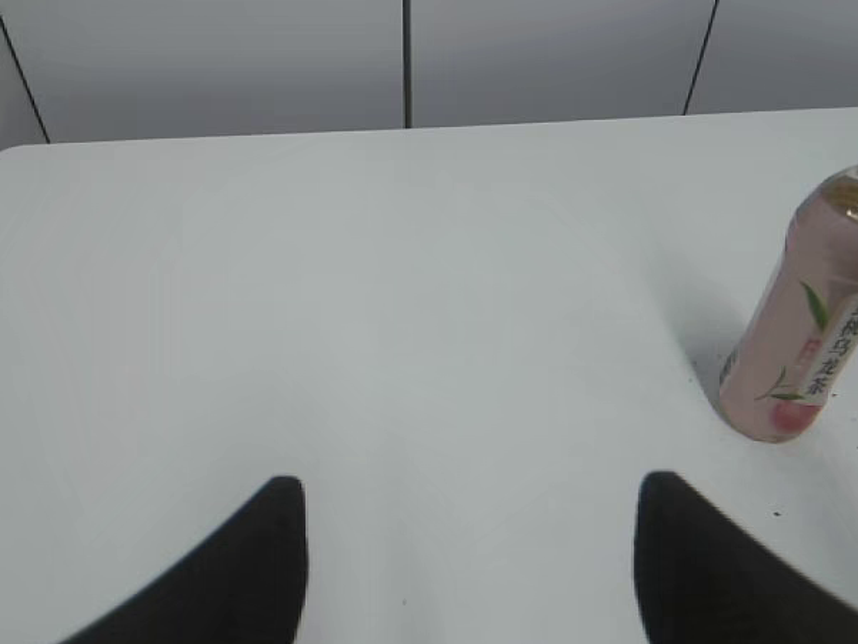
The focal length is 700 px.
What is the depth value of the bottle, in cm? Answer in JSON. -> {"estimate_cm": 36.2}
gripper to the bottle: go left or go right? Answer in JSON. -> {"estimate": "right"}
